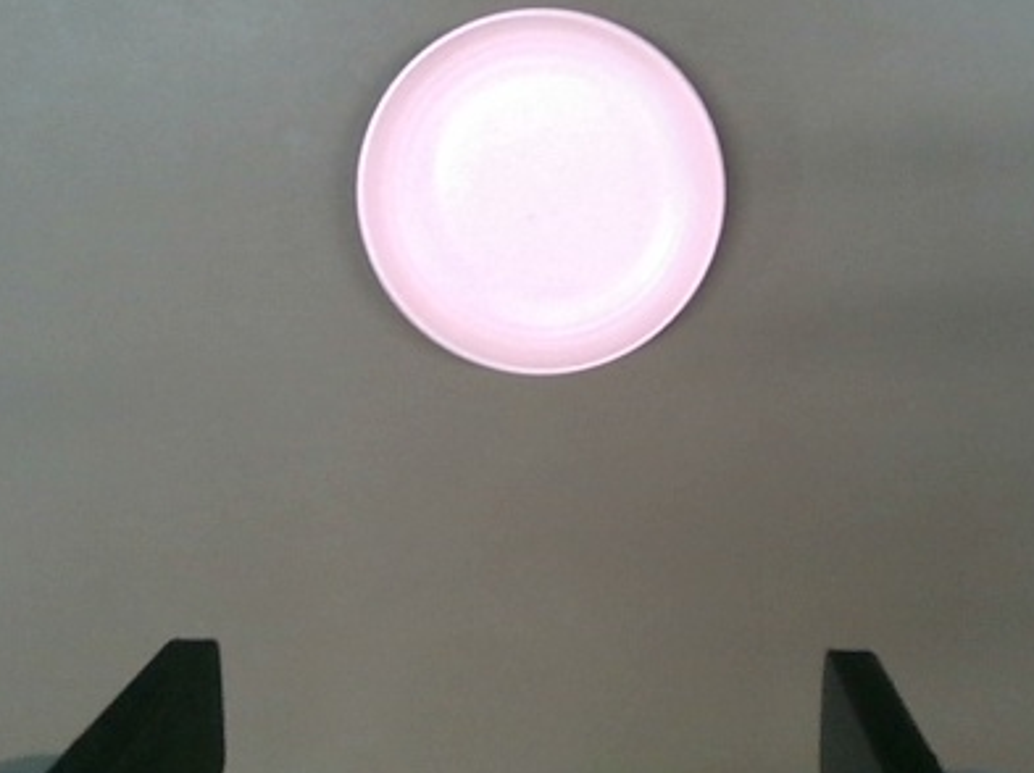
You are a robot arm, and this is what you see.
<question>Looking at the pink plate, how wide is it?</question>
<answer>The breadth of the pink plate is about 197 millimeters.</answer>
